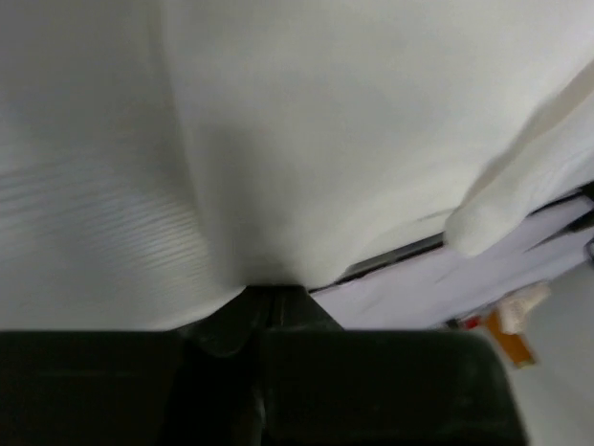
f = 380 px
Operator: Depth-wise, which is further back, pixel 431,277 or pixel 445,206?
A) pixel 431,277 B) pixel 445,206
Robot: A)
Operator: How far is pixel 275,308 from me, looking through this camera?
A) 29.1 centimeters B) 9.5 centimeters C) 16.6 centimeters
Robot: B)
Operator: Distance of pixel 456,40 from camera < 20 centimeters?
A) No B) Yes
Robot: B)
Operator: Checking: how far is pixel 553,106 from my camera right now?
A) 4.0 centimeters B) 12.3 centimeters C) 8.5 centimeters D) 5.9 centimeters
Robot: B)
